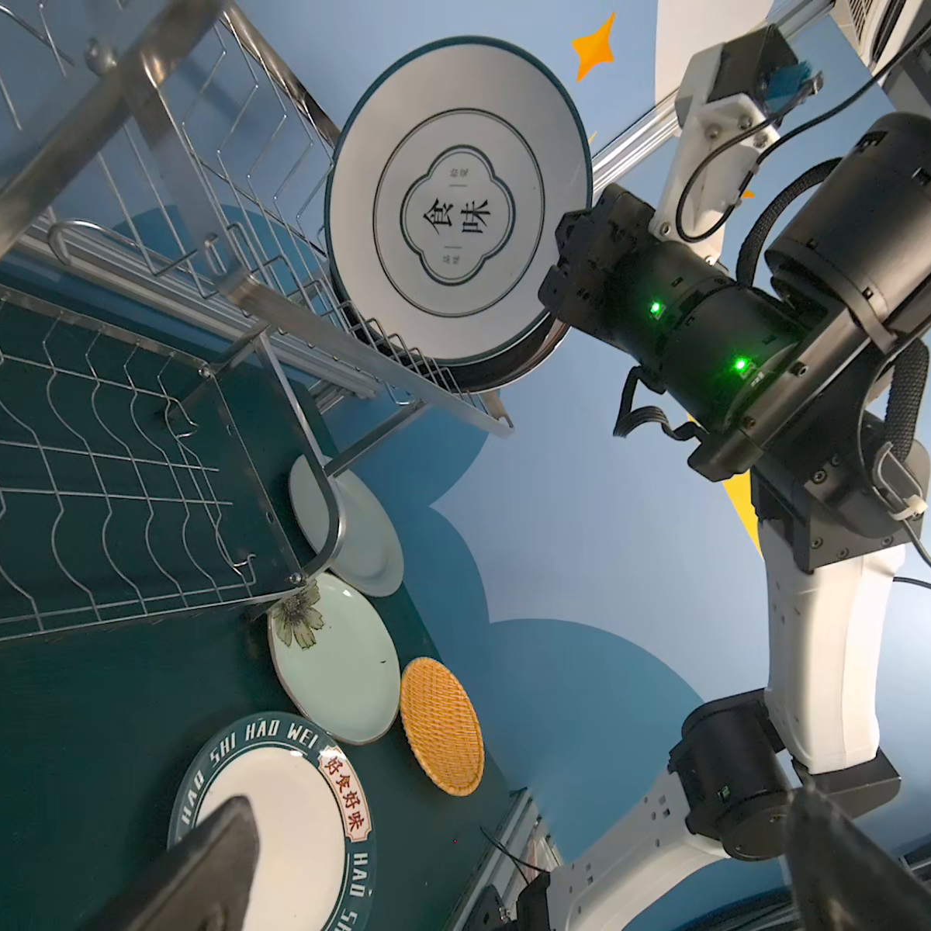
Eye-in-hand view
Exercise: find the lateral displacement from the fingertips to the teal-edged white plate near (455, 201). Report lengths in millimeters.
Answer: 48 millimeters left
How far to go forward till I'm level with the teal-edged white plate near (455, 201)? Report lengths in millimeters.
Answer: 361 millimeters
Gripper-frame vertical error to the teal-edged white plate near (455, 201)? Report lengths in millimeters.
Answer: 102 millimeters up
